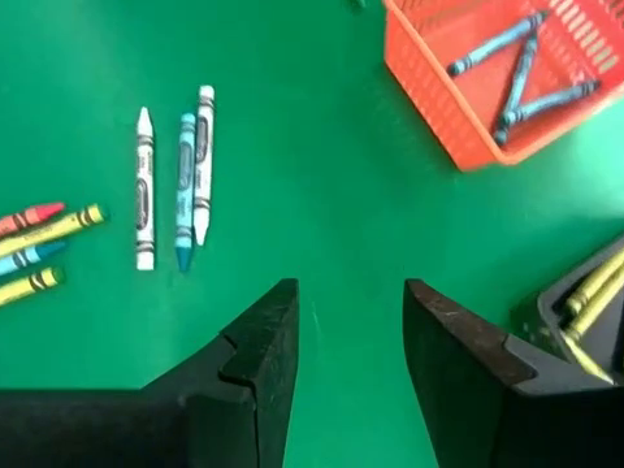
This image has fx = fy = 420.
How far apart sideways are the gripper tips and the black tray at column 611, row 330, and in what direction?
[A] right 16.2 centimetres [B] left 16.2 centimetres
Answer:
A
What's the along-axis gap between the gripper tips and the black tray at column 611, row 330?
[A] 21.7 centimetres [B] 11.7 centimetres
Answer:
B
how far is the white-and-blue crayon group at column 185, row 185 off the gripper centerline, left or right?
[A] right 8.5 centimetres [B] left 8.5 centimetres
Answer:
B
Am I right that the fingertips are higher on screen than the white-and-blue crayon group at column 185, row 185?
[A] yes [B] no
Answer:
B
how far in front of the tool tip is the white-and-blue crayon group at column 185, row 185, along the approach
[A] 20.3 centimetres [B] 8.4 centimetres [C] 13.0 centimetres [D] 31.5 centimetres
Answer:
C
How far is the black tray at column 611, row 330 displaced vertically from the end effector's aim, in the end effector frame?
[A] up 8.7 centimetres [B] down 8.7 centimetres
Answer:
B
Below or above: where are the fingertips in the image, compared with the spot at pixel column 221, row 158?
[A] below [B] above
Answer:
A
